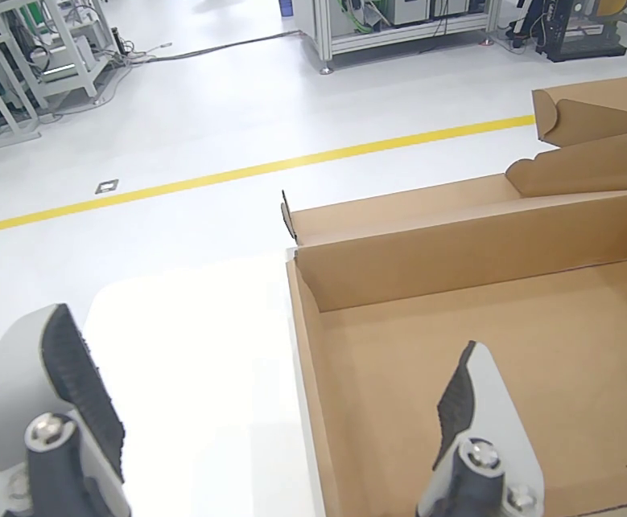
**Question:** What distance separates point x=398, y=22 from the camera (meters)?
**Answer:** 2.881 m

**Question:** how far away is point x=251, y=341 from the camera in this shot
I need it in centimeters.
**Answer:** 35.3 cm

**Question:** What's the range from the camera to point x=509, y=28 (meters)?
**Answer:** 3.108 m

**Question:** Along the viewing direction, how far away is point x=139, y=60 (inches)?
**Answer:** 151.8 in

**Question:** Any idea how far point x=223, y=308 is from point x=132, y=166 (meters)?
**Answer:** 2.217 m

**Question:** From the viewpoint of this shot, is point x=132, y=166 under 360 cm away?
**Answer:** Yes

